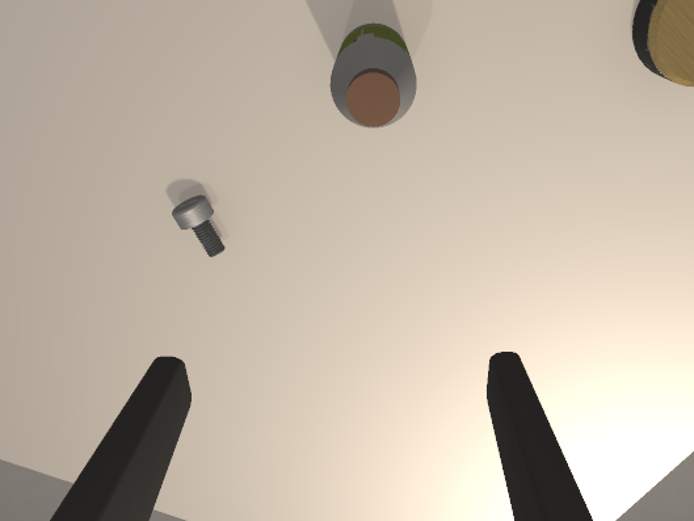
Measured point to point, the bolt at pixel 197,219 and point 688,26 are 38 centimeters apart.
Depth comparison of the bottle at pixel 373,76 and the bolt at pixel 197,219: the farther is the bolt.
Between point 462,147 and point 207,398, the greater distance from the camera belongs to point 207,398.
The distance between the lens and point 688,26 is 36 centimeters.
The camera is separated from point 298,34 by 41 centimeters.
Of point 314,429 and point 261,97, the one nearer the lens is point 261,97.
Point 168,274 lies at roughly 51 centimeters from the camera.
